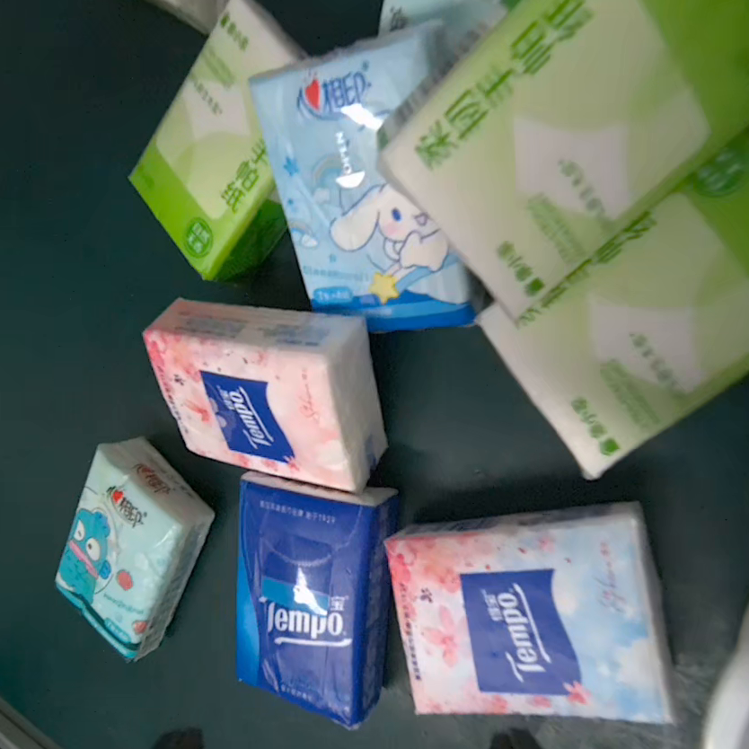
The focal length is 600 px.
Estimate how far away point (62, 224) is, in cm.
28.8
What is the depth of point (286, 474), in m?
0.21
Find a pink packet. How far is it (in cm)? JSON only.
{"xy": [533, 621], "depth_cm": 17.1}
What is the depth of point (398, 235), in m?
0.17
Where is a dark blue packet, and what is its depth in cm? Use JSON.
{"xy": [312, 599], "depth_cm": 20.3}
